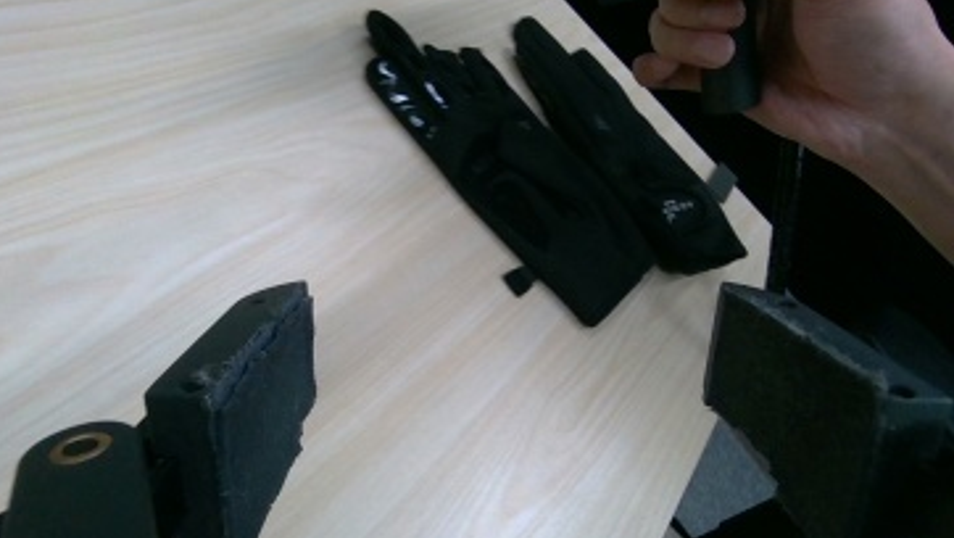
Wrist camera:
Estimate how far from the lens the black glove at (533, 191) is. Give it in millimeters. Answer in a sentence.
Seen from the camera, the black glove at (533, 191) lies at a depth of 326 mm.
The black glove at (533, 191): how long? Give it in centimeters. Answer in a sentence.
The true length of the black glove at (533, 191), not its pixel size, is 21.3 cm.
